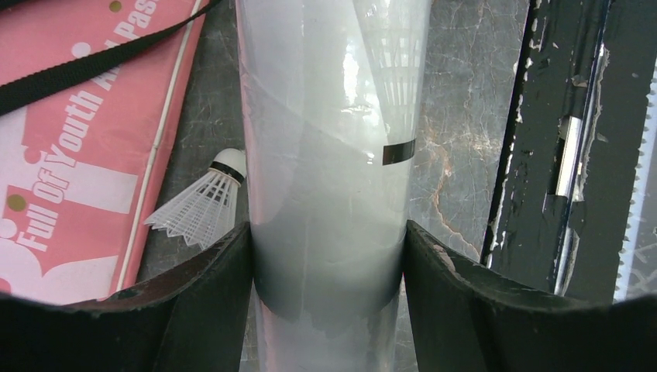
Seen from the camera, the spot at (74, 70) lies at a depth of 216 millimeters.
Depth-wise, of the spot at (345, 77) and the spot at (553, 184), the nearer is the spot at (345, 77).
The camera is separated from the spot at (63, 150) by 218 millimeters.
Relative to the camera, the spot at (118, 263) sits at a depth of 231 millimeters.
